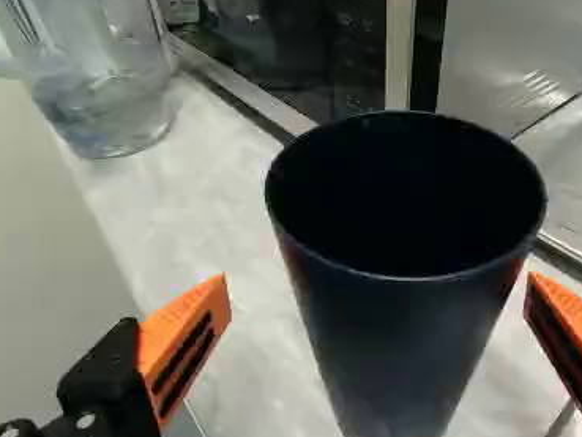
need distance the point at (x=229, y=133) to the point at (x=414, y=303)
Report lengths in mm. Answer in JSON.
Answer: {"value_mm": 426}
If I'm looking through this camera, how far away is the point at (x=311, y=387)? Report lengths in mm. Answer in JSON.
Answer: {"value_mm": 235}
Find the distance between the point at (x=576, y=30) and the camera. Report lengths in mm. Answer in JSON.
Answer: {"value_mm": 304}
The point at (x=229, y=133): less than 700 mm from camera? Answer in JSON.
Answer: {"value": true}
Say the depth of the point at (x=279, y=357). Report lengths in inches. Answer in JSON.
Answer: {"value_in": 10.0}
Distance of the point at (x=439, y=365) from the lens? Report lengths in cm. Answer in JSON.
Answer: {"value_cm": 11.2}
